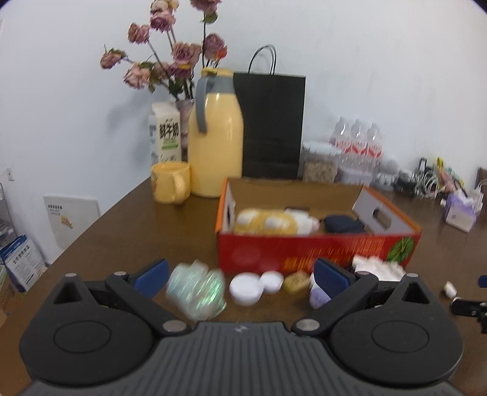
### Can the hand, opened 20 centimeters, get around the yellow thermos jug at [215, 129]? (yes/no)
yes

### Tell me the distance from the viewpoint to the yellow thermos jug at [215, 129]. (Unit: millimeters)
492 millimeters

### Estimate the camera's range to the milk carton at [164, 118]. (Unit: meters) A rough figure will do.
0.56 meters

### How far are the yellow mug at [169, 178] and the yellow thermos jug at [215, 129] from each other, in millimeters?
148 millimeters

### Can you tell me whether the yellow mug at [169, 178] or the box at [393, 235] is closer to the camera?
the box

